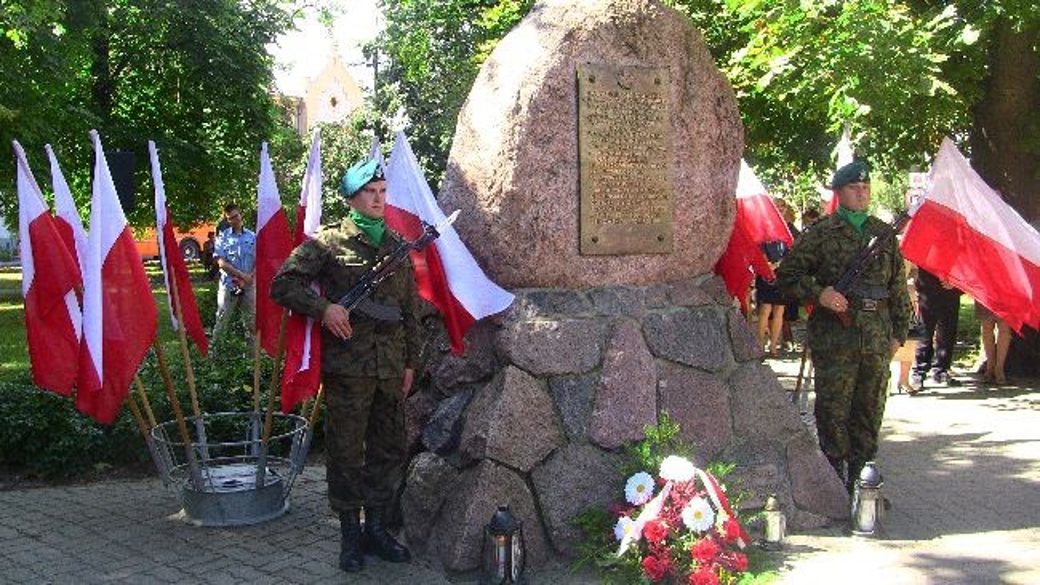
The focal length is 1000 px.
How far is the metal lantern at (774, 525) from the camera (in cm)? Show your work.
Edge pixels: (774, 494), (775, 550)
Actual size ≈ 27.7 cm
Apparent size = √((775 - 774)² + (550 - 494)²) = 56 px
Distance from the camera = focal length × actual size / apparent size = 1000 × 27.7 / 56 = 494.6 cm
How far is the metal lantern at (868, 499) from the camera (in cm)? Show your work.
Edge pixels: (872, 461), (866, 536)
Actual size ≈ 38.2 cm
Apparent size = √((872 - 866)² + (536 - 461)²) = 75 px
Distance from the camera = focal length × actual size / apparent size = 1000 × 38.2 / 75 = 509.3 cm
